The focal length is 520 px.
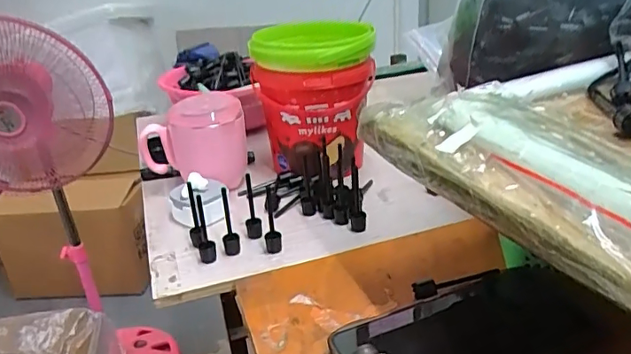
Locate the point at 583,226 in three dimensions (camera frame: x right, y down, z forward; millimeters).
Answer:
(108, 20, 207)

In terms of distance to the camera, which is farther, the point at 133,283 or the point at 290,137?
the point at 133,283

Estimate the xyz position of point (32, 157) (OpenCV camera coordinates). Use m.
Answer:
(-0.501, -0.034, 0.912)

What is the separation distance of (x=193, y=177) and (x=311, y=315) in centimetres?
20.4

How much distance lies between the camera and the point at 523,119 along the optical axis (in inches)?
11.69

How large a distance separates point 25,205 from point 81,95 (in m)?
0.543

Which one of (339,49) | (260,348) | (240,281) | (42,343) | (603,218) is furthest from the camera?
(42,343)

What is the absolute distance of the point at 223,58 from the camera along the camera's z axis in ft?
2.278

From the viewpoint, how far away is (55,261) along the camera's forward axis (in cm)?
146.2

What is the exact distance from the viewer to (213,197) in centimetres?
50.7

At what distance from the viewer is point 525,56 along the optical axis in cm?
43.4

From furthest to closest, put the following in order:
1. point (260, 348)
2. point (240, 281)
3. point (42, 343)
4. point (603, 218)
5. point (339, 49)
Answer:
point (42, 343) > point (339, 49) > point (240, 281) > point (260, 348) > point (603, 218)

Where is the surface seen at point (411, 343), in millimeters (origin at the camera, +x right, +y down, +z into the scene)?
(79, 137, 424)

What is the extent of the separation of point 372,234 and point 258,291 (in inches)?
4.70

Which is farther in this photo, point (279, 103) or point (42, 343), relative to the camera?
point (42, 343)

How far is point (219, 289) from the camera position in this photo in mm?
424

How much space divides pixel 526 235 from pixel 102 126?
1.001 metres

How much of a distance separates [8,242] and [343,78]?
1.335 metres

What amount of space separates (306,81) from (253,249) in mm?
174

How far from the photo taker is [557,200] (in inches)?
8.90

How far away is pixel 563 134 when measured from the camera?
0.912 feet

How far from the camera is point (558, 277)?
1.276 ft

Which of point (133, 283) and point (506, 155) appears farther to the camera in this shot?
point (133, 283)
